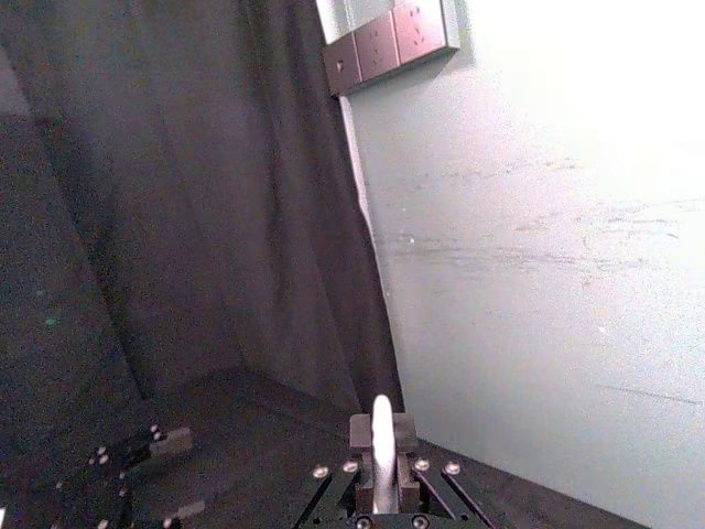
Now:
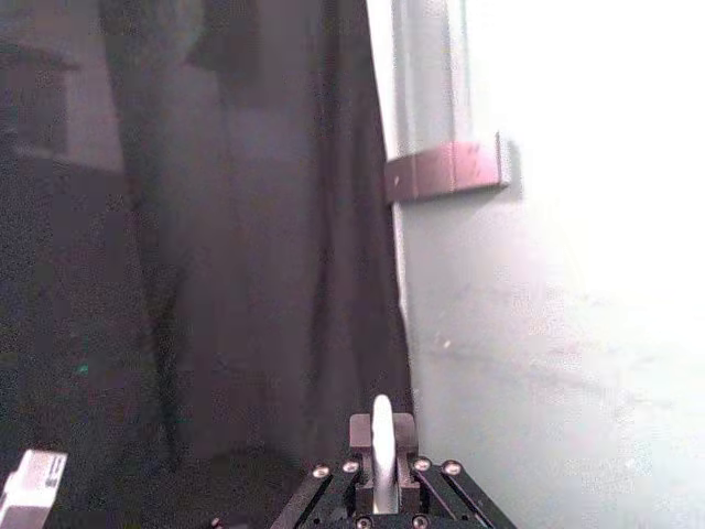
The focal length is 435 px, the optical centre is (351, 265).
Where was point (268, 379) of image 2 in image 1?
[230, 300]
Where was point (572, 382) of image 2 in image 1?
[540, 258]
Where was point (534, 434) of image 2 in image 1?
[507, 318]
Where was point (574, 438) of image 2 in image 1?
[546, 314]
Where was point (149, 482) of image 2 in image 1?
[118, 414]
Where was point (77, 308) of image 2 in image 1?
out of view
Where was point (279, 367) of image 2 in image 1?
[239, 286]
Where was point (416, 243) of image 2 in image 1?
[370, 136]
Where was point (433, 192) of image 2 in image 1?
[378, 72]
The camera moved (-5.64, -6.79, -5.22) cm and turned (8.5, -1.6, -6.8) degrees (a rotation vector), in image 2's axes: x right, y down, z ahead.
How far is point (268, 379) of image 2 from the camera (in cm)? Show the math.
Match in image 1: (230, 300)
Lens distortion: small
Corrected for the turn = (230, 300) rotated by (-8.5, 1.6, 6.8) degrees = (233, 351)
Shift in x = 233 − 268 = -35 px
Pixels from centre = 233 − 351 = -118 px
Depth = (focal length × move right − pixels from centre × move ahead) / shift = (435 × (-5.64) − (-118) × (-5.22)) / (-35) = (-2453.4 − 615.96) / (-35) = -3069.36 / (-35) = 87.7 cm
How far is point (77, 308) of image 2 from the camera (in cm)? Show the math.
Match in image 1: out of view, so can't triangulate
Depth ≈ 68.8 cm
